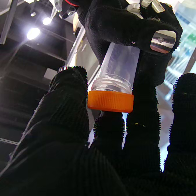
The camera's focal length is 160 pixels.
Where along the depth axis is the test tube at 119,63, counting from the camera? 14.2 cm
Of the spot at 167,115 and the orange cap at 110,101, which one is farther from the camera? the spot at 167,115
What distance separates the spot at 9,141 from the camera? 266.7 cm
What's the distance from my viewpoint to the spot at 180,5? 93.2 cm
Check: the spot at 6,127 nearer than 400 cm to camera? yes
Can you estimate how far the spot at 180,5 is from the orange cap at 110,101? 109.8 cm
